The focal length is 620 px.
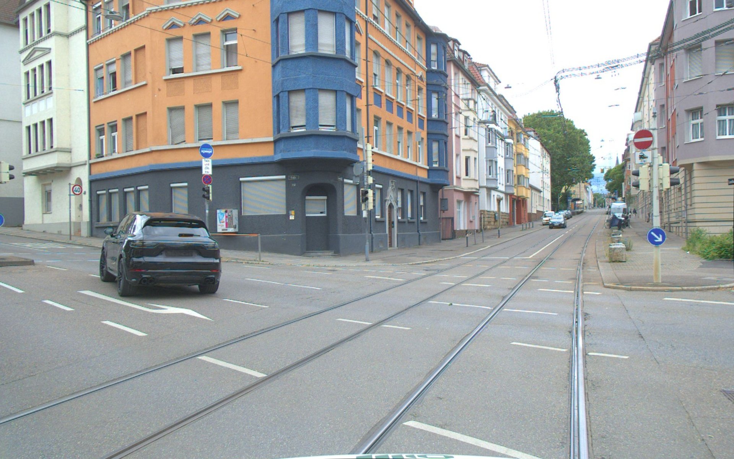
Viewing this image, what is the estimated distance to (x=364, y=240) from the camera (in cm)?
3169

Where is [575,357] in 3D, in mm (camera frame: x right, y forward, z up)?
(2438, 7427, -1511)

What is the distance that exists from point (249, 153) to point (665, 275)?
62.5 feet

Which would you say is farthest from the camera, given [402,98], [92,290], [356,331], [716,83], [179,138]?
[402,98]

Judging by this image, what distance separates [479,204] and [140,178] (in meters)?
38.8

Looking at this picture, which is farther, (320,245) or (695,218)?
(695,218)

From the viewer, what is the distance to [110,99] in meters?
34.4

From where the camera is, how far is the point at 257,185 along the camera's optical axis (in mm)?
29203

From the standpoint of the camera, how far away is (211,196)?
25.5 m

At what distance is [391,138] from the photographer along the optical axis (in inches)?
1441

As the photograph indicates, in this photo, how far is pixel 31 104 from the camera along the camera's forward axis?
39787 mm

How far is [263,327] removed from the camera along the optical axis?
9.63 m

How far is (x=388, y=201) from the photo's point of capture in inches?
1400

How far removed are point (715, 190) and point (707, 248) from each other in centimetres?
1351

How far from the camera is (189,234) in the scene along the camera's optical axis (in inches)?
470

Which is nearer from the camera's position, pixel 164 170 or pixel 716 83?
pixel 164 170

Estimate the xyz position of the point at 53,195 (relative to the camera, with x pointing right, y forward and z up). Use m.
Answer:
(-20.45, 39.52, 1.85)

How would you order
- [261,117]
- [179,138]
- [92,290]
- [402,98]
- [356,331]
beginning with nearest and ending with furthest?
[356,331]
[92,290]
[261,117]
[179,138]
[402,98]

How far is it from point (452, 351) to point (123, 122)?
30381 mm

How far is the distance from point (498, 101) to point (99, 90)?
152ft

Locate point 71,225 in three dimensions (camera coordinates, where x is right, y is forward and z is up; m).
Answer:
(-18.57, 38.00, -0.01)

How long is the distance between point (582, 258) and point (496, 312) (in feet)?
54.4

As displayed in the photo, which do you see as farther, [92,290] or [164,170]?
[164,170]
